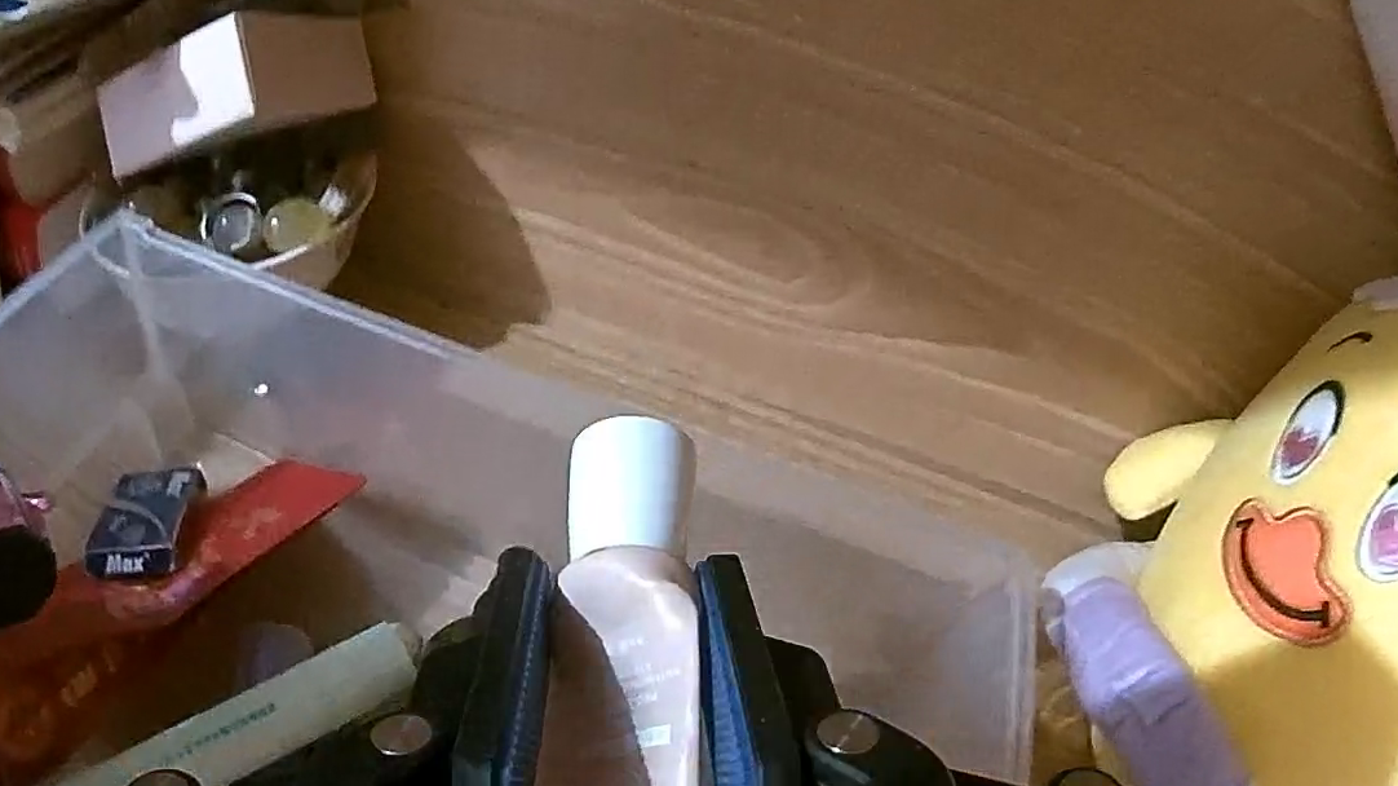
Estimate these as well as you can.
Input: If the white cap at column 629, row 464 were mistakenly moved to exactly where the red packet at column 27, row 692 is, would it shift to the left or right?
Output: left
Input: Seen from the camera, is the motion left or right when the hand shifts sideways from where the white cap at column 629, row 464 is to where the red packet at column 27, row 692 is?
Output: left
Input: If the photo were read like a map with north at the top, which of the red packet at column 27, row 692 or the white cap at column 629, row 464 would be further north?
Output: the white cap
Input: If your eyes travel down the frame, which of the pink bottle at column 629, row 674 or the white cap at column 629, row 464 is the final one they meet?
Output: the pink bottle
